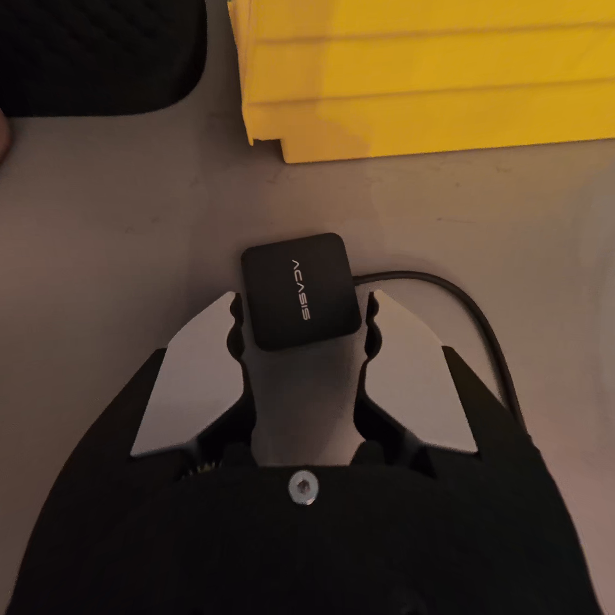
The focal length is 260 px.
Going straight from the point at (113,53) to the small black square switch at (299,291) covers 0.188 metres.
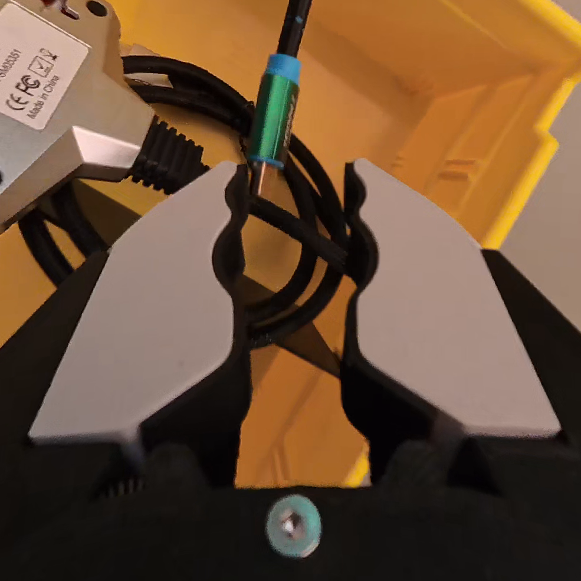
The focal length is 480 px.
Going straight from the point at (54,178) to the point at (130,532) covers 0.103 metres.
